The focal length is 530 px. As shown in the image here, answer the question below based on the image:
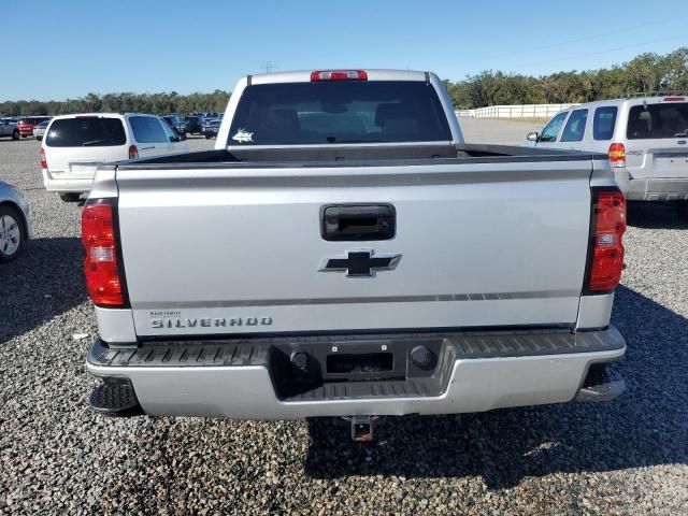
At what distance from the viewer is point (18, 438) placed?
3.25 metres

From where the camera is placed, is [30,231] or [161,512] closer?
[161,512]

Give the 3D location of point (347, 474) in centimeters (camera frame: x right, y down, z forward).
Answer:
(2, 119, 293)

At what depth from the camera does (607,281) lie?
92.2 inches

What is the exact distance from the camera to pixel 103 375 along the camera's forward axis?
225 centimetres

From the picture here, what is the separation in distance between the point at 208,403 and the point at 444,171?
1416mm

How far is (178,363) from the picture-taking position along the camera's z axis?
222 centimetres

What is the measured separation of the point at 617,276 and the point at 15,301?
5.94 meters

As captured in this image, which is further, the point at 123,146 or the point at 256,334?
the point at 123,146

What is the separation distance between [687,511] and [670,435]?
689 mm

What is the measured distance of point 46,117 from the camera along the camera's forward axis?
139 ft

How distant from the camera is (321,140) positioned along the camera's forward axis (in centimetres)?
432

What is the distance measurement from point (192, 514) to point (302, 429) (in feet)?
2.91

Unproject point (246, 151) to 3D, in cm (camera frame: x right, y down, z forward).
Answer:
(-75, -83, 412)

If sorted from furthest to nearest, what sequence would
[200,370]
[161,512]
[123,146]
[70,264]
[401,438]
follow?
1. [123,146]
2. [70,264]
3. [401,438]
4. [161,512]
5. [200,370]

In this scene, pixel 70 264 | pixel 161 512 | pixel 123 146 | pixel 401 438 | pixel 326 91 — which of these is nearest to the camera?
pixel 161 512

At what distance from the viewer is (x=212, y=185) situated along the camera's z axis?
2.20m

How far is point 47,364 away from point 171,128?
10.0 metres

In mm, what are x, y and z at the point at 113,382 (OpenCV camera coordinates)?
(-998, 537, 2301)

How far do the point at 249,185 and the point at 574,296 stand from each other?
1494 millimetres

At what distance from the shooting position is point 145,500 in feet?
8.92

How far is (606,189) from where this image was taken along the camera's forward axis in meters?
2.27

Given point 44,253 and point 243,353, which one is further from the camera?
point 44,253
